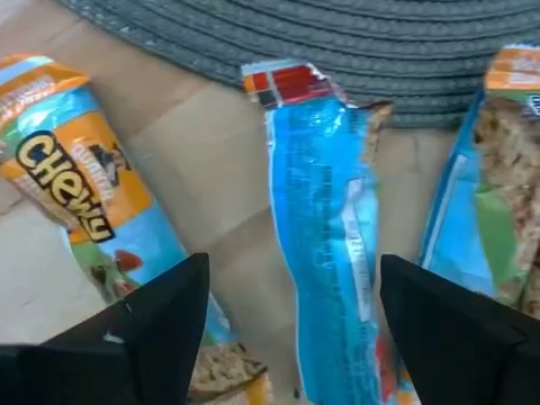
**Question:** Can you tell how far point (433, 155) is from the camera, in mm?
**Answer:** about 125 mm

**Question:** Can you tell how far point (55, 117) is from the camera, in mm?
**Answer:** about 95 mm

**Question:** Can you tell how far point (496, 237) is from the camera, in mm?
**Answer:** about 115 mm

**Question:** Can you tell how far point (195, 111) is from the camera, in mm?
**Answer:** about 111 mm

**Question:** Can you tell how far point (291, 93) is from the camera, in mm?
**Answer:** about 97 mm

